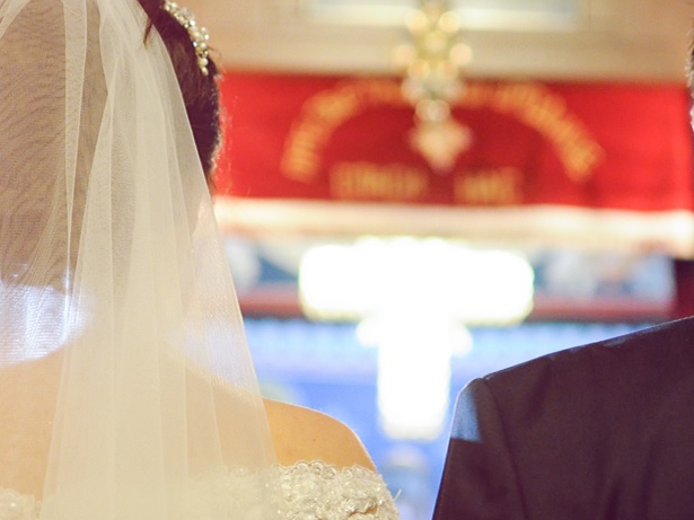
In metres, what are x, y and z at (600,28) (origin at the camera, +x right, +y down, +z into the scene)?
(1.18, -1.08, 5.18)

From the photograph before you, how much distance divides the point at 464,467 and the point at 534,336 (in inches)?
168

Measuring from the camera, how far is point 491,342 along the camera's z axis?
17.3 feet

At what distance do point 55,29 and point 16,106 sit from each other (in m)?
0.14

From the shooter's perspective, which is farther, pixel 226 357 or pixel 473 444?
pixel 226 357

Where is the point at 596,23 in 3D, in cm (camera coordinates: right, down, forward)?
(116, -111, 520)

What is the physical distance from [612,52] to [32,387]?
4.07 metres

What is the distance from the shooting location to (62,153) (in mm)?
1659

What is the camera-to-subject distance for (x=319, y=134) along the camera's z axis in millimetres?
5155

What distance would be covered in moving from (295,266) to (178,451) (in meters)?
3.68

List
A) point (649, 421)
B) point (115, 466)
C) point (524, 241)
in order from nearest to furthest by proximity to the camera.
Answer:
point (649, 421), point (115, 466), point (524, 241)

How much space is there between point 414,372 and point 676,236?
1.33m

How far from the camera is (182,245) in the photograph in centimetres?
175

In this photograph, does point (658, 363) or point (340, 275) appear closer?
point (658, 363)

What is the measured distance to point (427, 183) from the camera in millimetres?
5047

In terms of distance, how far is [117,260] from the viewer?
1.68 metres

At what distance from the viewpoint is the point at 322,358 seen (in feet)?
17.5

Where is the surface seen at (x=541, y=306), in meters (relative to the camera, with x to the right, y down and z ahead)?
(0.88, 0.21, 5.11)

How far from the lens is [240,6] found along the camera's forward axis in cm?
534

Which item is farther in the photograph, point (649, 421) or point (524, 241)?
point (524, 241)

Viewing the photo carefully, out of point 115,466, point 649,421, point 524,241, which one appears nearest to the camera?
point 649,421

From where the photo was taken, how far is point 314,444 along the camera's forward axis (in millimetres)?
1716

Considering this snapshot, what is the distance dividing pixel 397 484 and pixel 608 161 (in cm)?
177
